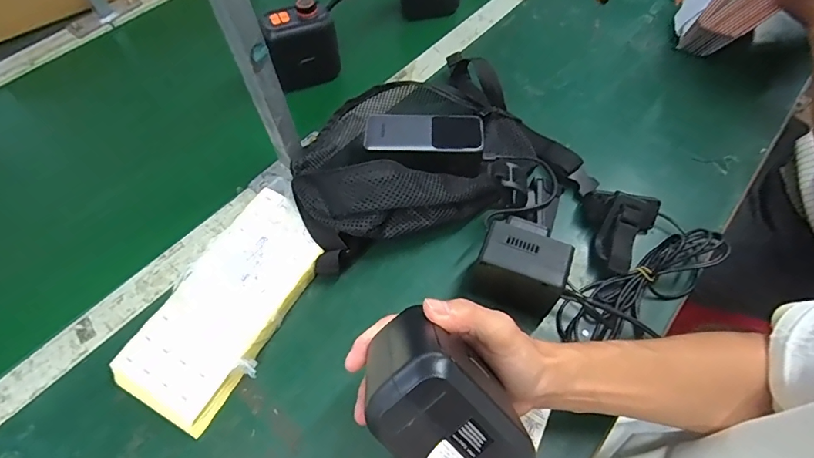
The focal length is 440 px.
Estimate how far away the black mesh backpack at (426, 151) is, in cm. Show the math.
Edge pixels: (315, 271), (596, 181)
Physical size ~ 32.5 cm
Apparent size = sqrt((596 - 315)**2 + (271 - 181)**2) = 295 px
Depth = focal length * physical size / apparent size = 440 * 32.5 / 295 = 48.5 cm
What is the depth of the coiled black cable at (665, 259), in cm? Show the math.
Edge pixels: (570, 341), (715, 231)
Physical size ~ 17.6 cm
Apparent size = sqrt((715 - 570)**2 + (341 - 231)**2) = 182 px
Depth = focal length * physical size / apparent size = 440 * 17.6 / 182 = 42.5 cm
